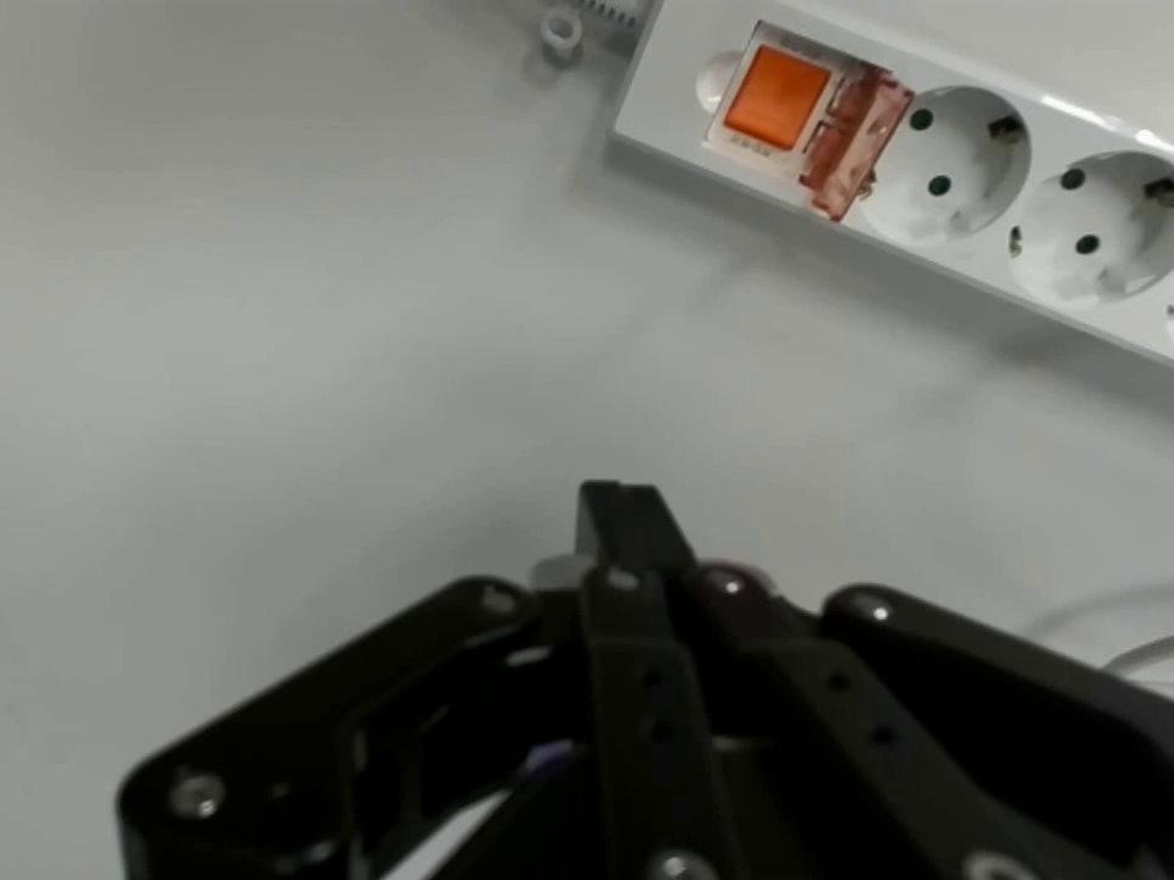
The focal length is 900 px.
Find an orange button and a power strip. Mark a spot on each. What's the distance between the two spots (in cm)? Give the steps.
Orange button: pixel (785, 81), depth: about 23.8 cm
Power strip: pixel (1020, 191), depth: about 23.1 cm
Offset across the image: about 6.6 cm
Depth offset = 23.8 - 23.1 = 0.7 cm
Total distance = sqrt(offset across the image^2 + depth offset^2) = sqrt(6.6^2 + 0.7^2) = 6.6 cm
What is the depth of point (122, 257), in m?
0.369
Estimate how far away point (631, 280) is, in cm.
31.2
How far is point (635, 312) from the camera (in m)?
0.317
